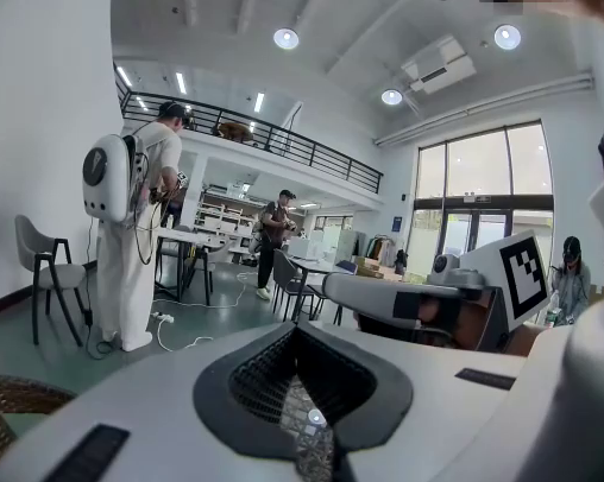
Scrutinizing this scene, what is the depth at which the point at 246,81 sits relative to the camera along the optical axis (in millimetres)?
3444

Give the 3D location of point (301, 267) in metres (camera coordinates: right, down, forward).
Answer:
(-0.005, 0.269, 1.788)

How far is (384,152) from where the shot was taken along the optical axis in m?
5.318

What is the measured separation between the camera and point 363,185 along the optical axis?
5.176m

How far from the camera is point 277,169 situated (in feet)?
12.933

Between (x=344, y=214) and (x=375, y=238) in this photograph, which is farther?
(x=344, y=214)

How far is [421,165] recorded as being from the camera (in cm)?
436.5

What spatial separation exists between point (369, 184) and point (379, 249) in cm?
205.2

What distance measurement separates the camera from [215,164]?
13.186 feet

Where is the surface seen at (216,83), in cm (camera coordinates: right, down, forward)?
(-263.8, -501.0, 418.8)

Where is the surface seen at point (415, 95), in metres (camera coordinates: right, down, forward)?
(3.028, -3.774, 3.475)

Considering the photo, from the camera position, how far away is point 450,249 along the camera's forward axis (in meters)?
3.482

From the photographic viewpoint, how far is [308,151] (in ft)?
14.667

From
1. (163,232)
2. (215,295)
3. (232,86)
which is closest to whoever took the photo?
(163,232)

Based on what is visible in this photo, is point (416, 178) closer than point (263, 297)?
No

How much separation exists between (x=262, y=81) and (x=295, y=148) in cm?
204.1

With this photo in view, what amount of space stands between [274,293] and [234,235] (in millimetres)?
1902

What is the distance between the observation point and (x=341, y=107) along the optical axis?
14.576 feet

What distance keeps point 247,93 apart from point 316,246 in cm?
574.8

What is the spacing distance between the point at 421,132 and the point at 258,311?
558.9 cm

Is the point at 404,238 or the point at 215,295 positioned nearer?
the point at 215,295

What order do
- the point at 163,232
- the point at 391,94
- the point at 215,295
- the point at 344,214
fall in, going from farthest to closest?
the point at 344,214
the point at 391,94
the point at 215,295
the point at 163,232

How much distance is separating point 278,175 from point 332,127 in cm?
249.4
